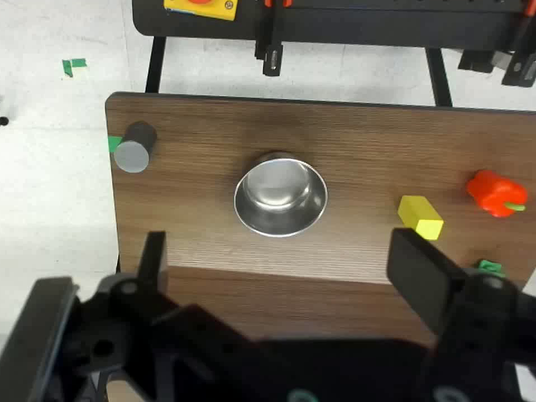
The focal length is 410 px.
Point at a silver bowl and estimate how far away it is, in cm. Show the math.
Location: (281, 190)
Endpoints: (255, 231), (306, 163)
Size in the image = √((306 − 255)² + (231 − 163)²) = 85 px
Physical size ≈ 11.5 cm
Depth = focal length × physical size ÷ size in the image = 410 × 11.5 ÷ 85 = 55.5 cm
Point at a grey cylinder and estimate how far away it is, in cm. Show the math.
Location: (132, 152)
Endpoints: (122, 139), (150, 155)
Size in the image = √((150 − 122)² + (155 − 139)²) = 32 px
Physical size ≈ 3.8 cm
Depth = focal length × physical size ÷ size in the image = 410 × 3.8 ÷ 32 = 48.7 cm
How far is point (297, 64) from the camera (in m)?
1.158
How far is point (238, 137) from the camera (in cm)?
53.9
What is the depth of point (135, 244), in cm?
64.6
